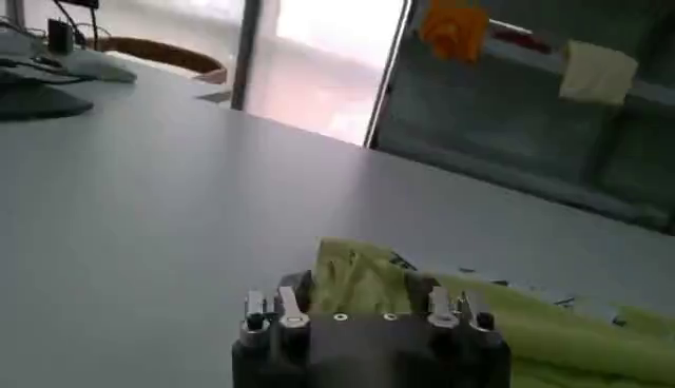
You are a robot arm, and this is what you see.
Query: How far is point (x=591, y=305) from where the picture was taken (cm)?
Result: 28.9
Query: Could you tell me how far apart point (x=123, y=148) and point (x=591, y=305) really are (cm)?
Result: 45.1
Query: Which object lies further away from the lens, point (x=25, y=155) or point (x=165, y=139)?
Result: point (x=165, y=139)
Query: Is it more than 80 centimetres from the camera to point (x=123, y=148)? Reply YES or NO.
Result: NO
Query: distance from camera to point (x=346, y=212) (cm)?
Result: 34.0
